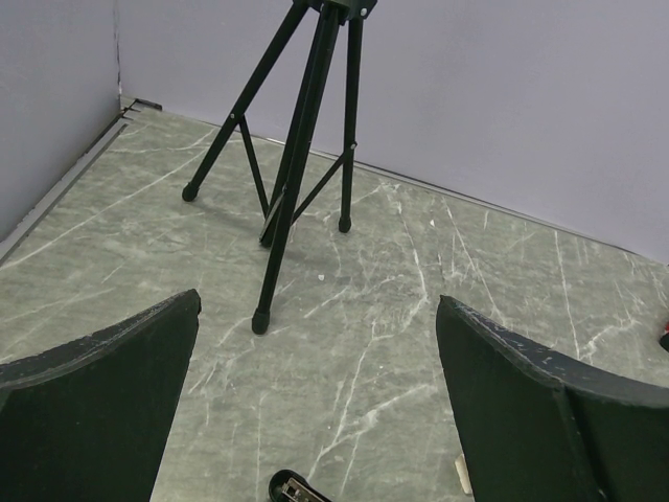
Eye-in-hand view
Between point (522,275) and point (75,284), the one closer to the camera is point (75,284).
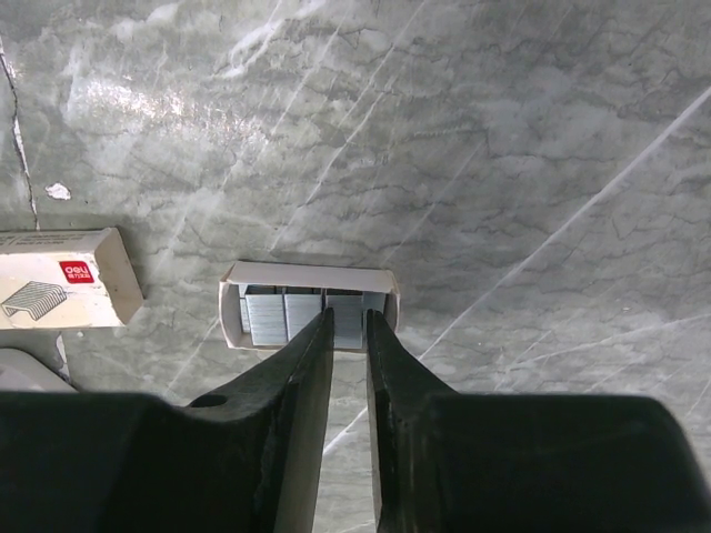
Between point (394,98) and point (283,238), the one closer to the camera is point (394,98).
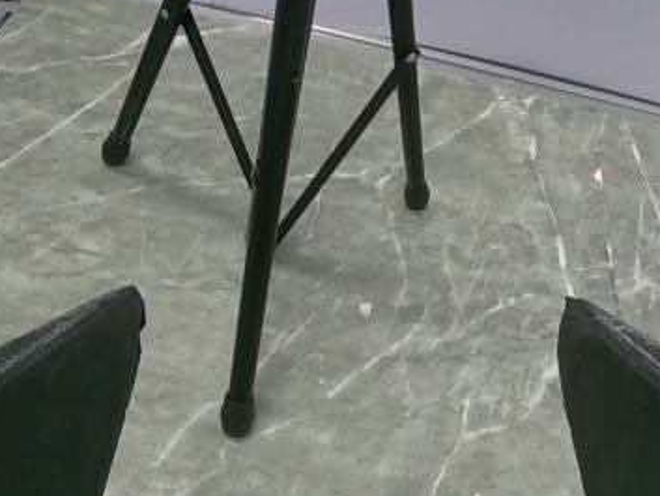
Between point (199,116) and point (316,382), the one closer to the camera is point (316,382).
